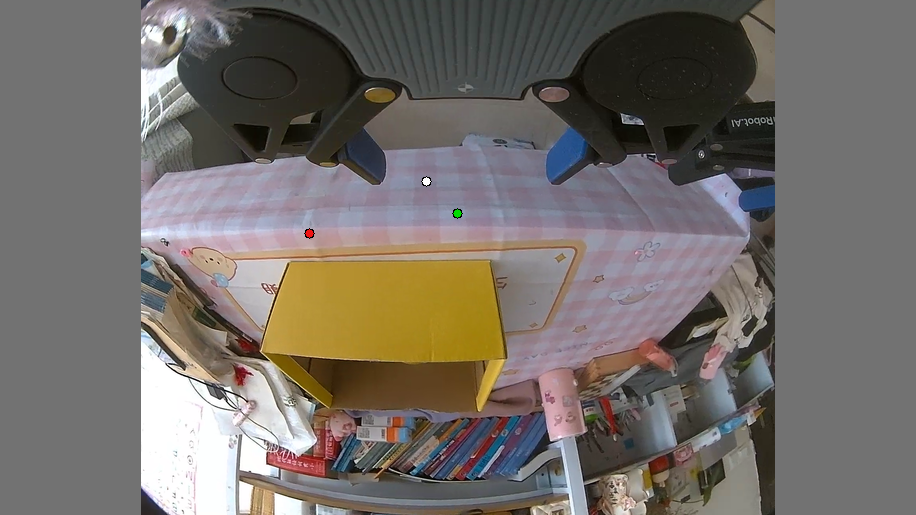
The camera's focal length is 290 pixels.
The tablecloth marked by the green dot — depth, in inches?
11.6

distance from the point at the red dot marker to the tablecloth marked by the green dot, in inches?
6.1

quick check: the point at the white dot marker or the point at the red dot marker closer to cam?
point at the red dot marker

